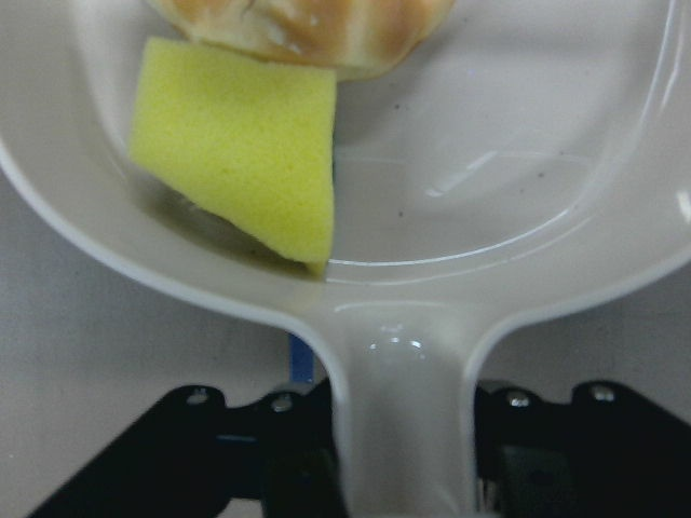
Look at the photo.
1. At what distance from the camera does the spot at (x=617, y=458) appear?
3.8 inches
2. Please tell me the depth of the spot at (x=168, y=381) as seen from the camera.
7.7 inches
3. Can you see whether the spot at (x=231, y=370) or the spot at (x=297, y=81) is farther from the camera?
The spot at (x=231, y=370)
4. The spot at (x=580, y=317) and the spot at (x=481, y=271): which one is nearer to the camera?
The spot at (x=481, y=271)
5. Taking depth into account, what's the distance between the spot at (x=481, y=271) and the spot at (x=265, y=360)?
3.6 inches
